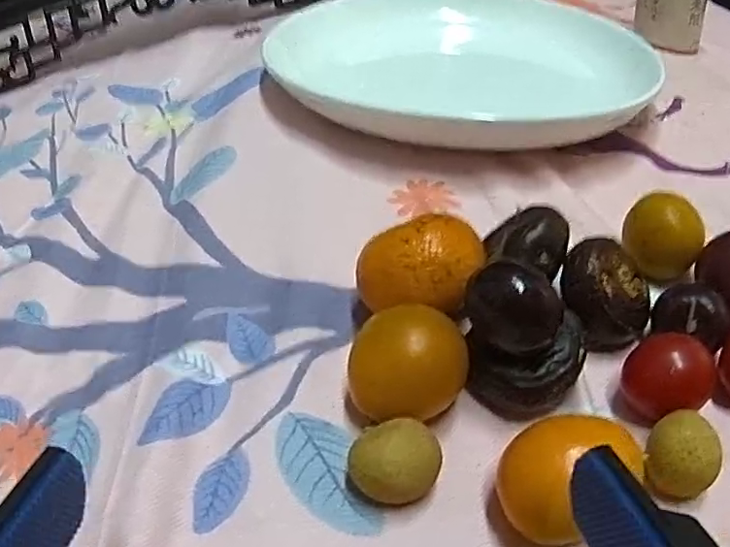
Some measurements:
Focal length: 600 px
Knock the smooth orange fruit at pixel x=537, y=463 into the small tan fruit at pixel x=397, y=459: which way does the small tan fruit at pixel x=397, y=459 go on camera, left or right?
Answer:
left
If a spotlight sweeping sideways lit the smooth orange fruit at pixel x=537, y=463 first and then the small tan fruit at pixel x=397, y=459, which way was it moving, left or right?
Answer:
left
